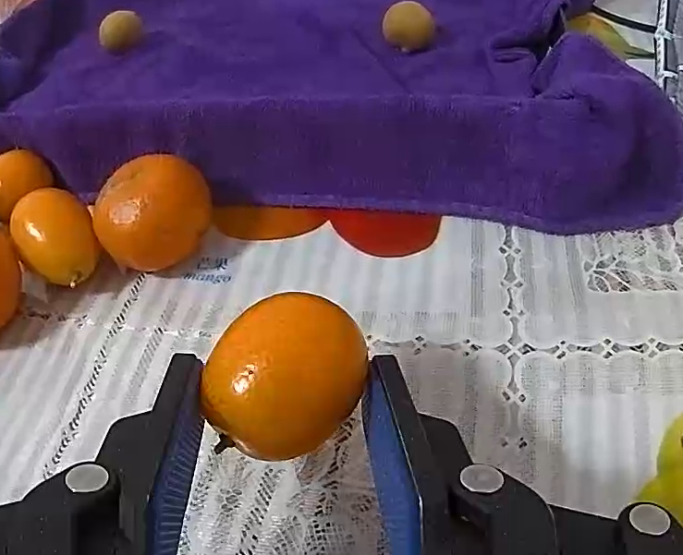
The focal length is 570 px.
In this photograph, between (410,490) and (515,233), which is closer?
(410,490)

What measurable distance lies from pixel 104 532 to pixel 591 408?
0.12 meters

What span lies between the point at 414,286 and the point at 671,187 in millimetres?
98

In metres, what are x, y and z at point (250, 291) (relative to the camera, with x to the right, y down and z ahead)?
(-0.029, 0.005, 0.180)

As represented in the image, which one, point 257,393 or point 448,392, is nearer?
point 257,393

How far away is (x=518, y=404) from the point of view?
0.465 ft

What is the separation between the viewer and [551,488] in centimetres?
12.5

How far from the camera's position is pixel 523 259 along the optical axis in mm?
174

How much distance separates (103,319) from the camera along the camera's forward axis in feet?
0.58

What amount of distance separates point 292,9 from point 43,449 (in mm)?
270

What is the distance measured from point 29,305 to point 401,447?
0.519 ft

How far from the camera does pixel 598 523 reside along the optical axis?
0.247 ft

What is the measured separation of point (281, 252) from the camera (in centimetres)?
19.0

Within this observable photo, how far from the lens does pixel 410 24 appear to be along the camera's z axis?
0.25 metres

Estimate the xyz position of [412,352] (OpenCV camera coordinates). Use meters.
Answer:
(0.020, 0.021, 0.157)

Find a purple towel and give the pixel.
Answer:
(292, 96)

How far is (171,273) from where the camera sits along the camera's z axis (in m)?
0.19

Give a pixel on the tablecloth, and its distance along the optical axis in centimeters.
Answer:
[595,336], 15.1 centimeters
